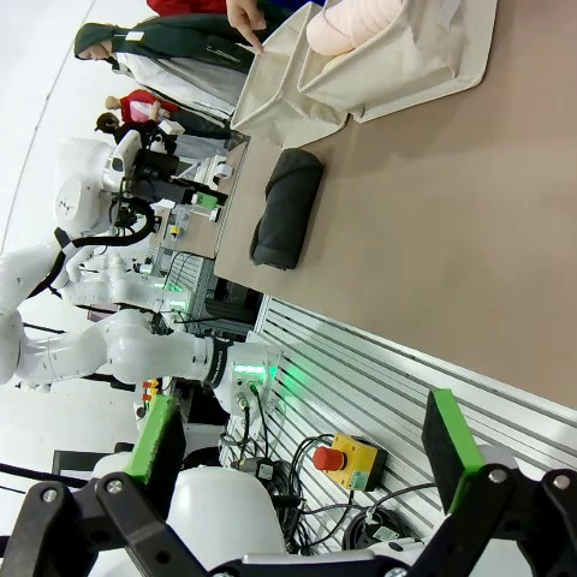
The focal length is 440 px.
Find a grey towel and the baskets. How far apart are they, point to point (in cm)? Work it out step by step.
Grey towel: at (287, 210), depth ≈ 71.7 cm
Baskets: at (378, 61), depth ≈ 46.5 cm
Difference in the image plane ≈ 17.9 cm
Depth difference = 71.7 - 46.5 = 25.2 cm
Total distance = √(difference in the image plane² + depth difference²) = √(17.9² + 25.2²) = 30.9 cm
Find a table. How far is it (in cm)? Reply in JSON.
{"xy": [498, 241], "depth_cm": 38.8}
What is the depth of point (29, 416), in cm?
337.7
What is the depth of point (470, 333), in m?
0.396
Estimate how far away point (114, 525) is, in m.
0.091
